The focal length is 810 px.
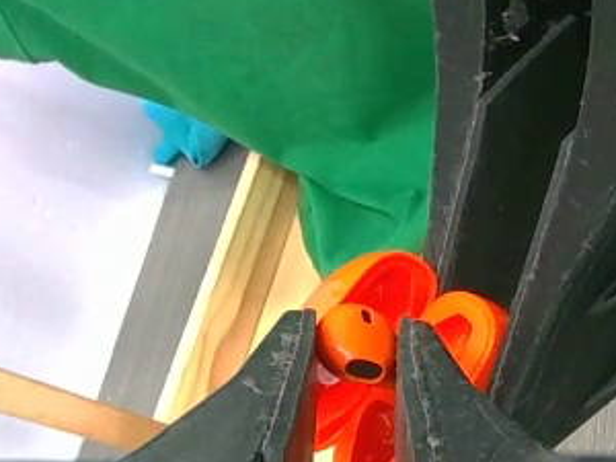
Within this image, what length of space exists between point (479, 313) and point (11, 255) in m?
0.610

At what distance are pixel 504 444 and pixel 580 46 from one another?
102mm

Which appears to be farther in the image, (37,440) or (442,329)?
(37,440)

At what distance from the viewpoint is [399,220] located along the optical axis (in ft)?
1.646

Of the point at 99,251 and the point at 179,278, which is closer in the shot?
the point at 179,278

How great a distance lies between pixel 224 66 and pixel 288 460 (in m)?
0.423

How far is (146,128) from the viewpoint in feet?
2.614

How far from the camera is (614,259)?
14.0cm

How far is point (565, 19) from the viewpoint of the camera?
15.8cm

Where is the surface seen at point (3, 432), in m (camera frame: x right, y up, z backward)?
(-0.249, -0.165, -0.673)

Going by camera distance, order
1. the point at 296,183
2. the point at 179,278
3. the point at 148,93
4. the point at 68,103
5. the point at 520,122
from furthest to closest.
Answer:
the point at 68,103 → the point at 179,278 → the point at 296,183 → the point at 148,93 → the point at 520,122

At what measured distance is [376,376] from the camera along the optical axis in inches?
5.43

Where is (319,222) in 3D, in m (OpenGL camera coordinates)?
(0.008, 0.006, -0.542)

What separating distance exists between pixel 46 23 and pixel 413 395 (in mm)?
439

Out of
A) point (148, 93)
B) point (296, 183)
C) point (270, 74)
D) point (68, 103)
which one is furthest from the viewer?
point (68, 103)

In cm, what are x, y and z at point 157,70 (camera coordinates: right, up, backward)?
(-9.1, 9.8, -49.9)

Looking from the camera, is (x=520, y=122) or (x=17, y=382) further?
(x=17, y=382)

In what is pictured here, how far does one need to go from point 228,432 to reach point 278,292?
0.486 metres

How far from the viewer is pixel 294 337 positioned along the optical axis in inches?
5.03

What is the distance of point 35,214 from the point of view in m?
0.714

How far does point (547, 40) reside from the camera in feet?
0.512

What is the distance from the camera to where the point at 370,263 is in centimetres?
15.9
